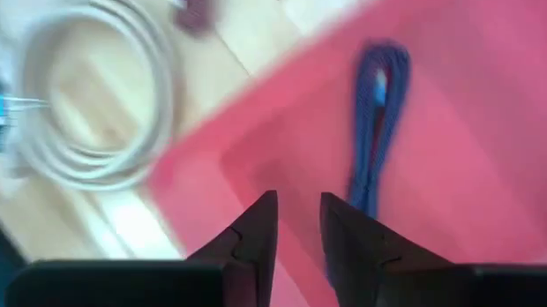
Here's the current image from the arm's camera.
- How far away from the viewer does the surface at [372, 102] sit?
- About 18.1cm.
- In this image, is the surface at [301, 286] over 12cm away from the camera? (yes/no)
- Yes.
- I'd like the distance from the camera to the surface at [306, 293].
- The camera is 21.2cm from the surface at [306, 293].
- Along the viewing direction, how far away is the surface at [257, 179]?
- I'd estimate 21.0cm.
- How far off is the surface at [412, 200] from whoever took this picture?
- Around 19.0cm.
- The surface at [490, 163] vs the surface at [119, 23]: is the first one farther from the camera? (yes/no)
- No.
- Say how far the surface at [119, 23] is from the surface at [372, 102].
- Looks like 18.8cm.
